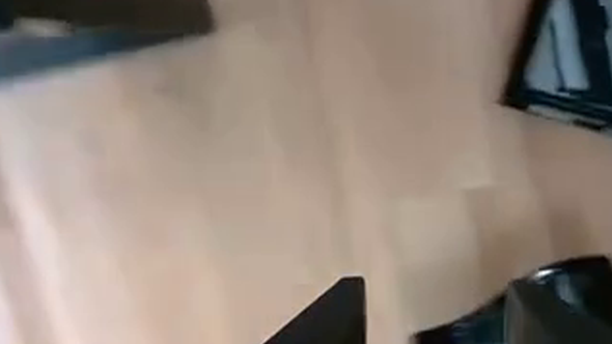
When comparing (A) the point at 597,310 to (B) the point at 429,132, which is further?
(B) the point at 429,132

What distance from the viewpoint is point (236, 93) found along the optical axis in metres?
0.276

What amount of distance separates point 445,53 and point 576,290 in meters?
0.106

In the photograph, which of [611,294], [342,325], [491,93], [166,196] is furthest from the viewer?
[166,196]

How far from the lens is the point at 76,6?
0.177 metres

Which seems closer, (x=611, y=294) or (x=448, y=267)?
(x=611, y=294)

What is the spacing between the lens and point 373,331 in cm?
28.0

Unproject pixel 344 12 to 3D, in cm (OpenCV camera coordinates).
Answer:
(1.7, -6.5, 25.8)

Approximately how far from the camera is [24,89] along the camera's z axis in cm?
30.0

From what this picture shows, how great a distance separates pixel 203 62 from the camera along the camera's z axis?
27.7 cm

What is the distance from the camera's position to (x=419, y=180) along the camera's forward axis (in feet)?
0.861

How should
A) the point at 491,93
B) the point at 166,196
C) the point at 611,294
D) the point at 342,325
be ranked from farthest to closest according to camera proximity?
the point at 166,196, the point at 491,93, the point at 611,294, the point at 342,325

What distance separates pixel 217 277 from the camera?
0.964 feet

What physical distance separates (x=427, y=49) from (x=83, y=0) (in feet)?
0.427

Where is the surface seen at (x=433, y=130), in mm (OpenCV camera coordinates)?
(54, -17, 258)

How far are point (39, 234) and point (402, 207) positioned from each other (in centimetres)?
17.3

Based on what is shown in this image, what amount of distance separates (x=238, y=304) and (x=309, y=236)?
49mm

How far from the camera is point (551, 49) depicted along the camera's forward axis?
230 mm

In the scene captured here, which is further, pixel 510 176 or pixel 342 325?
pixel 510 176

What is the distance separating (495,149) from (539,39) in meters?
0.048

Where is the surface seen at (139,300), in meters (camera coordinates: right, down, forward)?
(-0.077, 0.061, 0.306)

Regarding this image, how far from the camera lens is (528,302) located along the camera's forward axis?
92 millimetres

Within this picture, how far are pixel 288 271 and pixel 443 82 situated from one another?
0.108 m
